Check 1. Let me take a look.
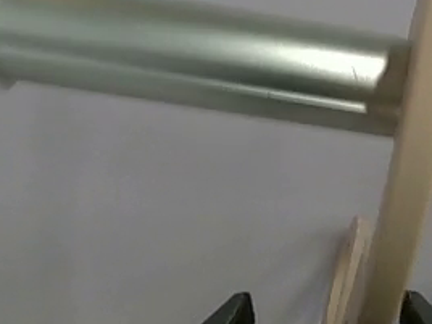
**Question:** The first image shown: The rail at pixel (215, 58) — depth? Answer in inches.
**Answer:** 4.7 inches.

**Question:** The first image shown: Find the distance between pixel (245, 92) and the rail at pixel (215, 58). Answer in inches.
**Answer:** 0.3 inches.

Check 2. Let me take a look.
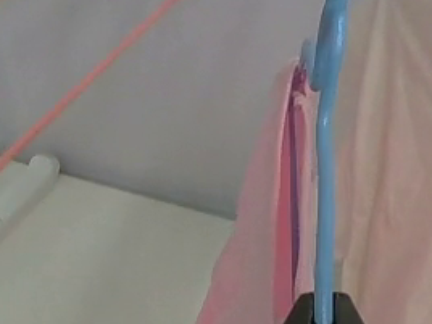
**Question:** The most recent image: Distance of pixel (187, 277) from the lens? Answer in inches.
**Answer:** 27.6 inches.

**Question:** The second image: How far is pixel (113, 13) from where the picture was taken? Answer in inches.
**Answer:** 24.5 inches.

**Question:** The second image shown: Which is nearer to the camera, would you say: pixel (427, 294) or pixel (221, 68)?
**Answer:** Pixel (427, 294).

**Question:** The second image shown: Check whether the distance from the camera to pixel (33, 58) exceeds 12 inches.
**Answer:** Yes.

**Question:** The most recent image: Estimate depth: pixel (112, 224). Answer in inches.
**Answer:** 29.6 inches.

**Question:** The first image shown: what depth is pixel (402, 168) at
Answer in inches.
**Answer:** 3.7 inches.

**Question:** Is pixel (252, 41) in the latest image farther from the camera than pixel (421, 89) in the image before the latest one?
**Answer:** Yes.

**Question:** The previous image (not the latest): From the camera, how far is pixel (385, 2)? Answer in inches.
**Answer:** 12.6 inches.

